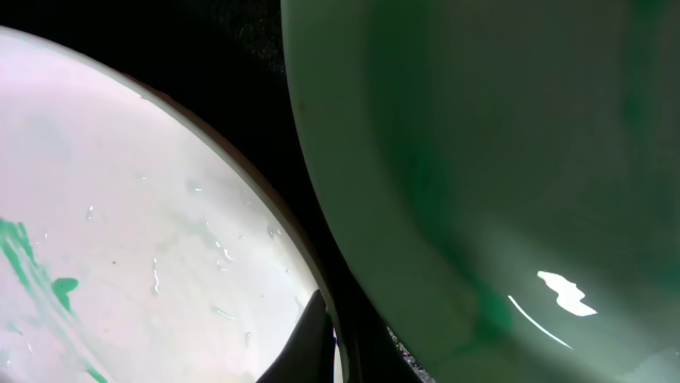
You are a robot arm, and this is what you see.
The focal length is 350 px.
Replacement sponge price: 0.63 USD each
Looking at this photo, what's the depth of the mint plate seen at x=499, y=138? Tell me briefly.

It's roughly 71 mm from the lens.

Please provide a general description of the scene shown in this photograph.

Two round, glossy items resembling plates lie close together against a very dark background. The one on the left is pale pinkish white with green marks and small droplets, while the one on the right is a muted green with darker green streaks and bright reflections. A dark, pointed shape, possibly part of the gripper, extends upward from the bottom edge.

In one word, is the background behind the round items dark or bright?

Dark

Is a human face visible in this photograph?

No, no human face is visible.

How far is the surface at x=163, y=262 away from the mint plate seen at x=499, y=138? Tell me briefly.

About 100 mm, straight-line.

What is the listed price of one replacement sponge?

0.63 USD

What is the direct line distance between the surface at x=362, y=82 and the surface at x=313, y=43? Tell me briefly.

I get 13 mm.

